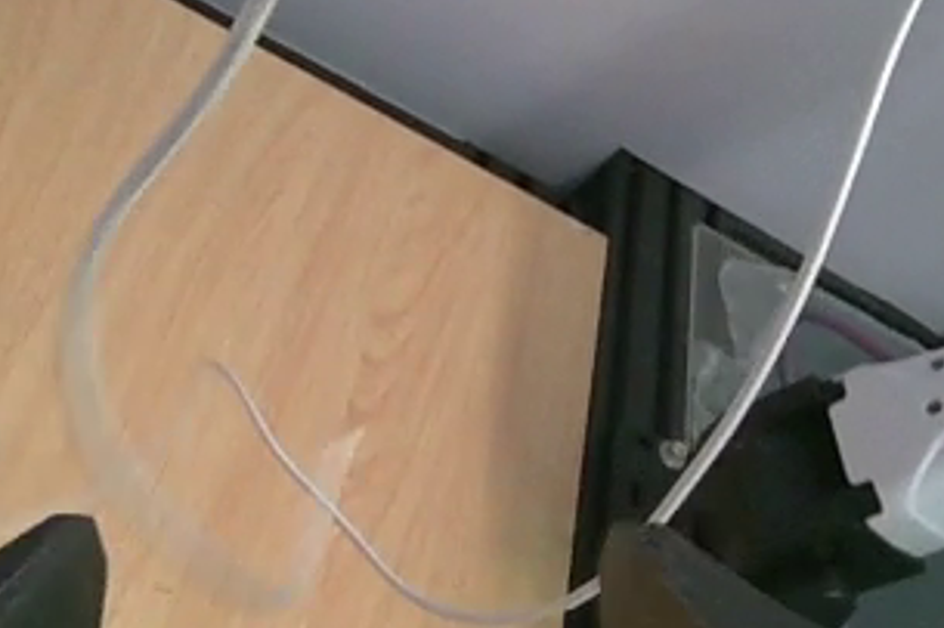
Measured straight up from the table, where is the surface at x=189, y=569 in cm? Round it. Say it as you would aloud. Zero centimetres.
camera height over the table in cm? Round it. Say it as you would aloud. Forty-three centimetres.
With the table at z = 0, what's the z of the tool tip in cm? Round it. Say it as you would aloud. Thirty centimetres.
